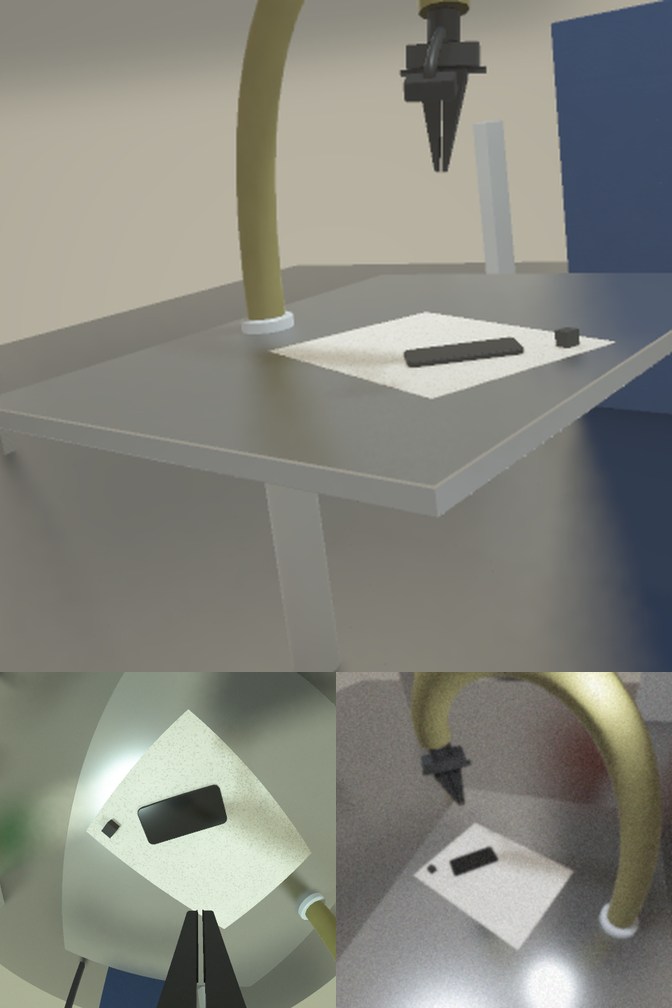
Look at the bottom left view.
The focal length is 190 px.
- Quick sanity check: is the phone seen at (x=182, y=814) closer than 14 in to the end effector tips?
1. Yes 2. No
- 1
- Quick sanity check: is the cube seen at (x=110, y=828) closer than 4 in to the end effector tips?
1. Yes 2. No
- 2
